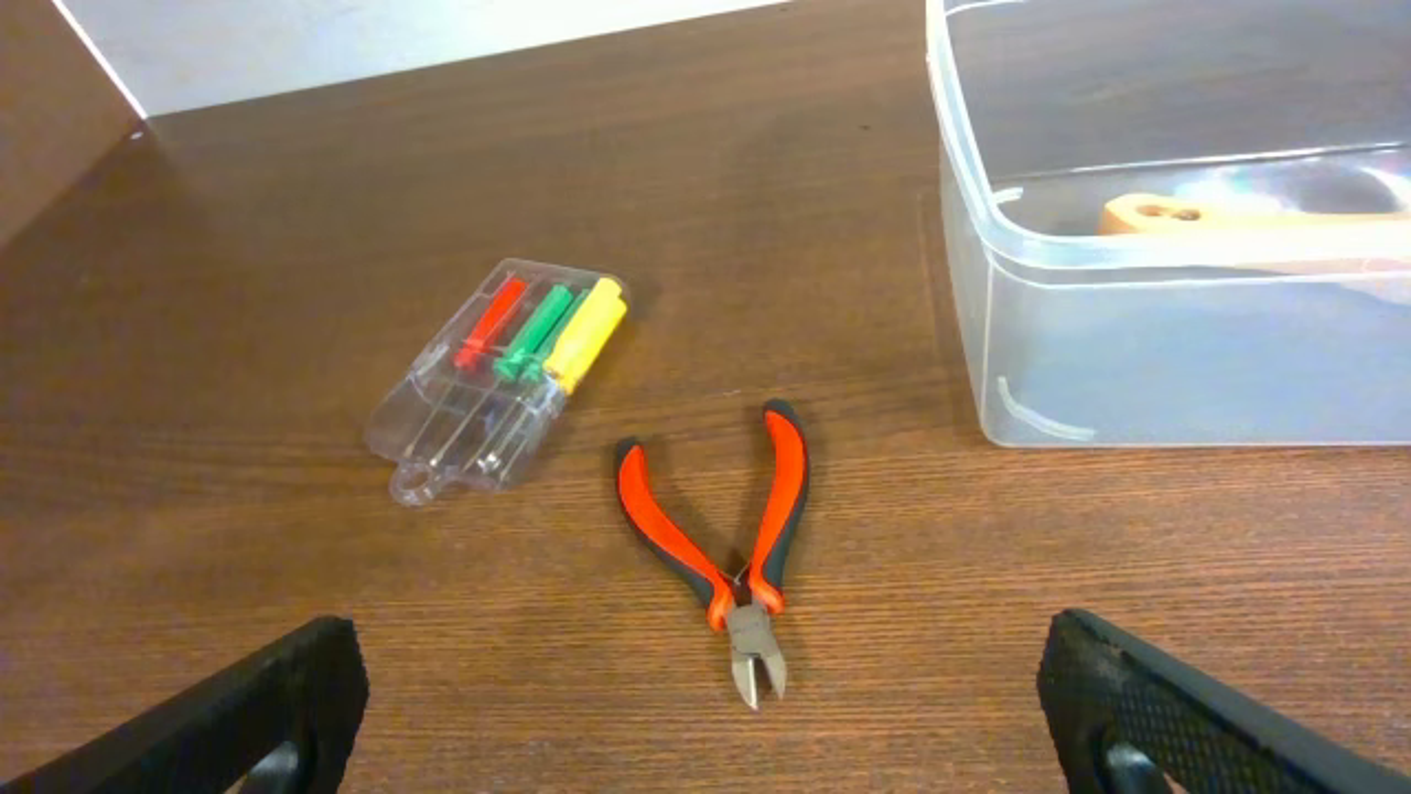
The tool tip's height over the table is 4.9 inches.
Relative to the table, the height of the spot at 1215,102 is 1.2 inches.
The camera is 8.5 inches above the table.
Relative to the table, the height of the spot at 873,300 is 0.0 inches.
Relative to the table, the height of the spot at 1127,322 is 2.9 inches.
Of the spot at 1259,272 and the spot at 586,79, the spot at 1259,272 is higher.
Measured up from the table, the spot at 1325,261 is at 3.6 inches.
